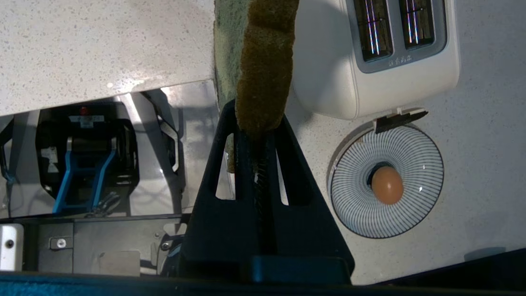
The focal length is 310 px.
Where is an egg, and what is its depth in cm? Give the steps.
Location: (387, 185)
Opposite edges: (376, 166), (396, 203)
Span in the image = sqrt((396 - 376)^2 + (203 - 166)^2) = 42 px
Actual span: about 6.2 cm
Distance from the camera = focal length * actual span / span in the image = 310 * 6.2 / 42 = 45.8 cm
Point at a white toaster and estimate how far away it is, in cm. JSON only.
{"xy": [392, 23], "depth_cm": 27.2}
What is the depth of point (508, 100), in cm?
48.6
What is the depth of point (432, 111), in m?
0.479
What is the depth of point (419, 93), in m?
0.288
